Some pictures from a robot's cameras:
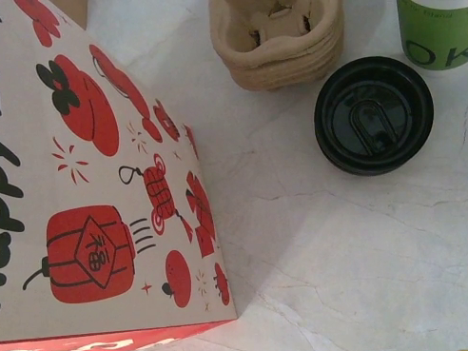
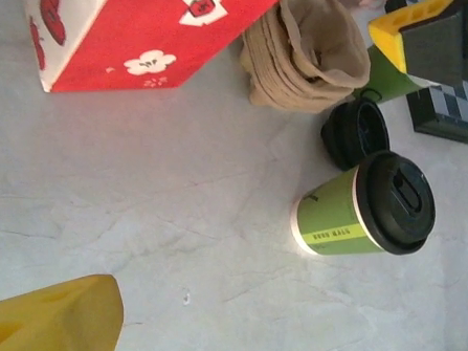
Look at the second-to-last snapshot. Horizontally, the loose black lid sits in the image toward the right.
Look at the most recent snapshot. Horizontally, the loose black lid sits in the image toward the right.
